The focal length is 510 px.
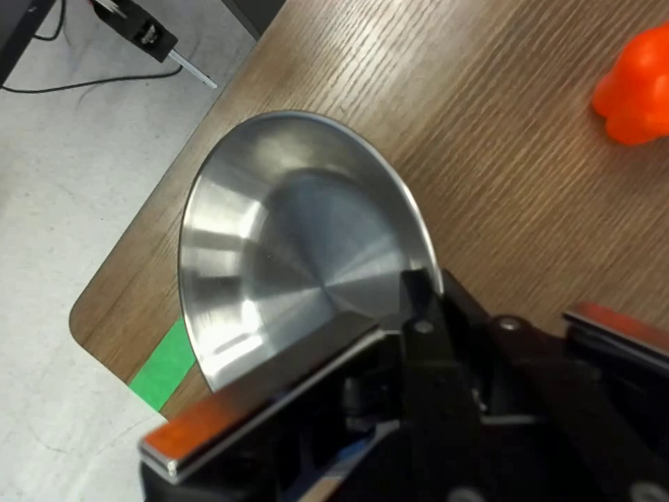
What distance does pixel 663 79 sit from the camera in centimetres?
21.7

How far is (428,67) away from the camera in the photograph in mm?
281

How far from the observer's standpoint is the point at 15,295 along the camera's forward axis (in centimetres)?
112.3

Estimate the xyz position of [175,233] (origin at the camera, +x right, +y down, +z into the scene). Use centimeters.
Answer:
(-9.4, -1.1, 30.7)

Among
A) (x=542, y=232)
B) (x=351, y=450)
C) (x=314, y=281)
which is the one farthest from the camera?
(x=542, y=232)

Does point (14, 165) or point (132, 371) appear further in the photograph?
point (14, 165)

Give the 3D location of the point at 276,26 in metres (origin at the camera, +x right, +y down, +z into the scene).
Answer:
(-0.033, -0.128, 0.293)

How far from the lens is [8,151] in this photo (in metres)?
1.087

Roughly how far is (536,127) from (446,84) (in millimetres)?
54

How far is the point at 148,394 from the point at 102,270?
80 mm

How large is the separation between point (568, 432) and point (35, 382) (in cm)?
128.8

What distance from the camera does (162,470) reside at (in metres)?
0.082

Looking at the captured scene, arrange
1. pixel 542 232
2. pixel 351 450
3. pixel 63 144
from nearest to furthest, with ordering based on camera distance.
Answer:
1. pixel 351 450
2. pixel 542 232
3. pixel 63 144

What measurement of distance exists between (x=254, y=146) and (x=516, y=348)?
0.132 metres

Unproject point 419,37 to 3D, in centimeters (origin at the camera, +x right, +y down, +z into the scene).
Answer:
(4.7, -11.8, 28.1)

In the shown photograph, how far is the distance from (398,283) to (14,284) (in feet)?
3.841

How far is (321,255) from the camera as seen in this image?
0.211m

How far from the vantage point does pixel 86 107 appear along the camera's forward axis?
105.4 centimetres

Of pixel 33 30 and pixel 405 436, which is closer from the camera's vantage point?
pixel 405 436

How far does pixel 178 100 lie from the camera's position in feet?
3.356

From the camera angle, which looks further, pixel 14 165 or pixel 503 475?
pixel 14 165

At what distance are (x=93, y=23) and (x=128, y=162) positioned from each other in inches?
11.15

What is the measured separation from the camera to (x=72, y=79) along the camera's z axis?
105.4cm
